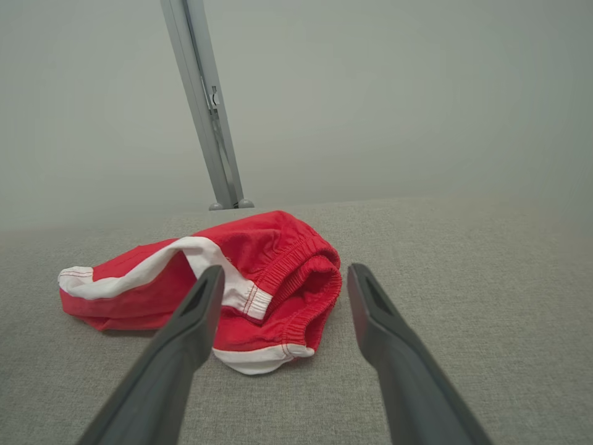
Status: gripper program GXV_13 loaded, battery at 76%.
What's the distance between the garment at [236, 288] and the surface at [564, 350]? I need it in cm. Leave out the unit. 25
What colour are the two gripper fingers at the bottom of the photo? Dark grey
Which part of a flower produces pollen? Pollen is produced by the anther, which is part of the stamen.
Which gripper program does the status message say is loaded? The loaded gripper program is GXV_13.
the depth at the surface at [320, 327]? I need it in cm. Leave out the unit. 23
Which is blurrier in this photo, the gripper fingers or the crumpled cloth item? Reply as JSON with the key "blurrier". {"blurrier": "gripper fingers"}
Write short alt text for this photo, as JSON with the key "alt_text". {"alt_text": "A crumpled red and white garment on a grey fabric surface, seen between two dark gripper fingers, with a metal post behind."}
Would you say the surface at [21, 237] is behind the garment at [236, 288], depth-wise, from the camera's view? Yes.
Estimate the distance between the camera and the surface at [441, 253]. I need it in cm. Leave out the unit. 33
